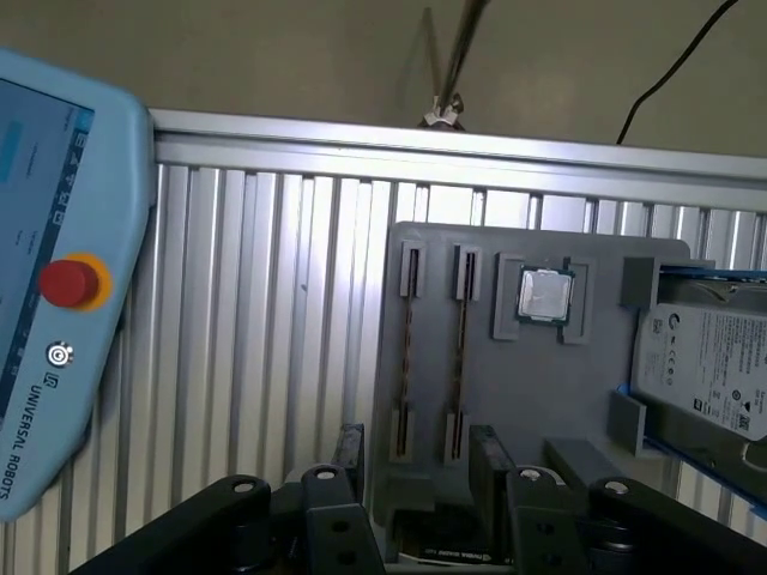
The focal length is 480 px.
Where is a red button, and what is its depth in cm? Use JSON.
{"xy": [67, 282], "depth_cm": 27.8}
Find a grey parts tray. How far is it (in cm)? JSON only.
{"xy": [536, 380], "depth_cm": 32.6}
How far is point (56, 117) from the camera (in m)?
0.29
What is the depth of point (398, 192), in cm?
32.6
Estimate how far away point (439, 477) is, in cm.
33.0
